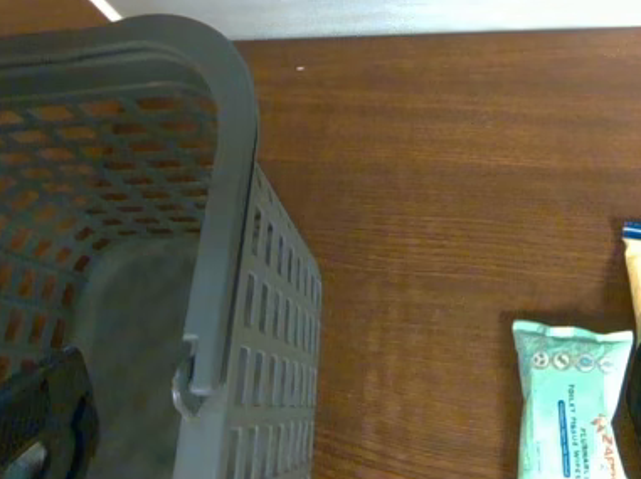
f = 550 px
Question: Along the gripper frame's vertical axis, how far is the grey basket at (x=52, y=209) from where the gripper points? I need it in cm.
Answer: 14.4 centimeters down

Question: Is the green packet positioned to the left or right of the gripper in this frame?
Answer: Right

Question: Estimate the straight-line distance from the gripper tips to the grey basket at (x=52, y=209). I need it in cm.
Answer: Roughly 43.4 centimeters

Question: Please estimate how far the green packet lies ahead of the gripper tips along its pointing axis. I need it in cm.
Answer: Roughly 23.0 centimeters

